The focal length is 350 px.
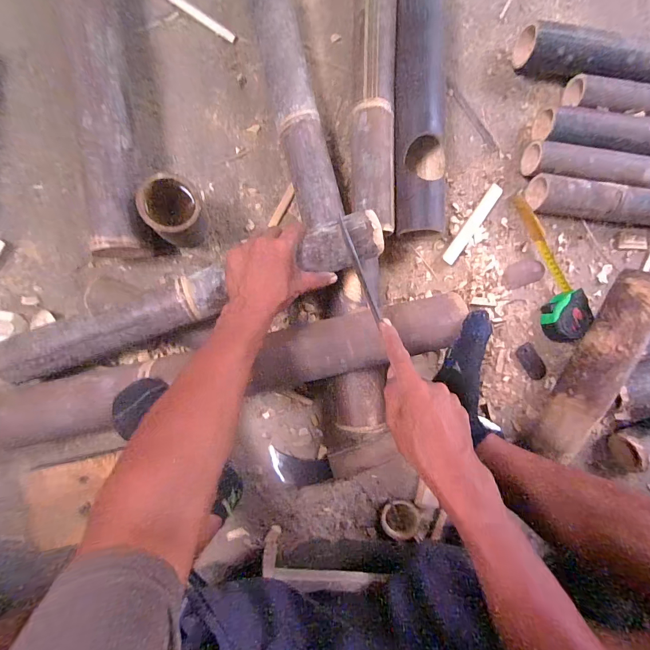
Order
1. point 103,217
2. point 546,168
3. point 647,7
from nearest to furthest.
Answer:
point 103,217 → point 546,168 → point 647,7

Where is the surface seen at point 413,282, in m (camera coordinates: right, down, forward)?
(0.152, -0.073, 0.603)

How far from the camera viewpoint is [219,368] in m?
0.361

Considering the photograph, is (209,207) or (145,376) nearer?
(145,376)

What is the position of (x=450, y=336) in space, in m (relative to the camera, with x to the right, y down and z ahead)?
(0.173, 0.015, 0.488)

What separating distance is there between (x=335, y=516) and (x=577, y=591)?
0.325m

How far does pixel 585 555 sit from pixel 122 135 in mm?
764

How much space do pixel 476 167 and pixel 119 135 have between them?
55.5cm

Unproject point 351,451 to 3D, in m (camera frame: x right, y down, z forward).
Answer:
(0.044, 0.208, 0.580)

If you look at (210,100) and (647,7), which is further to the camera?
(647,7)

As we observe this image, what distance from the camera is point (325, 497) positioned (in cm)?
58.0

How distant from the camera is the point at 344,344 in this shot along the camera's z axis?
19.06 inches

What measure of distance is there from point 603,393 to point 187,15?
86.6 cm

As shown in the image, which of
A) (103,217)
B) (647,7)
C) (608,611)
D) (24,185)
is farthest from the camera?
(647,7)

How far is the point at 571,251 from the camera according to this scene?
64.6 centimetres

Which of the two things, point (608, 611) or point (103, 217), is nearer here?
point (608, 611)

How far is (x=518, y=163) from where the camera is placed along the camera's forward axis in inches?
24.33

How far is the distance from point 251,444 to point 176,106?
1.777 ft

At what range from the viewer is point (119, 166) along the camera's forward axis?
0.472m

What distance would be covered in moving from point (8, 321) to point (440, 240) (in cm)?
66.3

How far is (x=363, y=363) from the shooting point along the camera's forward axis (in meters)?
0.491

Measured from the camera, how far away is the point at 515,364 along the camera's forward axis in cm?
62.4

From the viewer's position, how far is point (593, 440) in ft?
2.142
